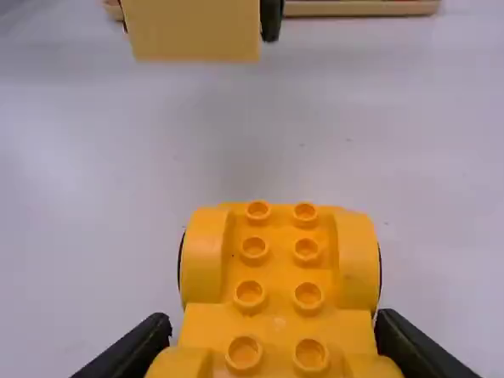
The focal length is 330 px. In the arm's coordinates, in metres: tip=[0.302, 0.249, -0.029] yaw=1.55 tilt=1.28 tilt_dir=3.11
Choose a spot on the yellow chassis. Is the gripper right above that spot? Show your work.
Yellow chassis: pixel (280, 246)
Going straight down, the gripper lands at: (275, 329)
Error right in the picture ~ 0.002 m
Error up in the picture ~ 0.021 m
Picture right, in the arm's axes = (cos(yaw), sin(yaw)) = (cos(1.55), sin(1.55)) = (0.021, 1.000)
Picture up, in the arm's axes = (-sin(yaw), cos(yaw)) = (-1.000, 0.021)
Move = error right * picture right + error up * picture up = 0.002 * (0.021, 1.000) + 0.021 * (-1.000, 0.021) = (-0.021, 0.002) m
New position = tip + move = (0.302, 0.249) + (-0.021, 0.002) = (0.281, 0.251) m
Length of the move = sqrt((-0.021)**2 + 0.002**2) = 0.021 m
Lined up (within 0.02 m)? 0.021 >= 0.02, so no
